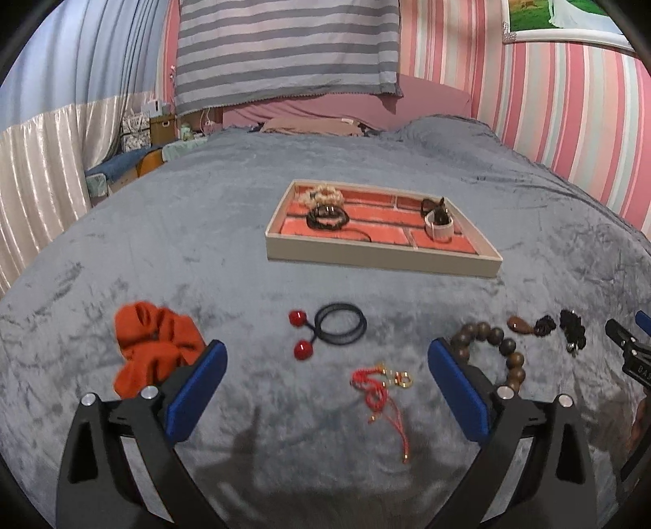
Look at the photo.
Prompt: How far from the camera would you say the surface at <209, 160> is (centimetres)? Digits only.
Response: 77.3

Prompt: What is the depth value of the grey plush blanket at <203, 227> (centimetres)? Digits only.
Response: 37.5

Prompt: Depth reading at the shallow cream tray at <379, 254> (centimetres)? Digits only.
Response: 29.7

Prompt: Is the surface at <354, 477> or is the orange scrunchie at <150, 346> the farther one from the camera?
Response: orange scrunchie at <150, 346>

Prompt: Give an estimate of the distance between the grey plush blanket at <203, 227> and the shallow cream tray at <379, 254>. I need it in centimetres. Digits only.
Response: 28.1

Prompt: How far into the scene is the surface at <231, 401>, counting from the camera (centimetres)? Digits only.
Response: 16.0

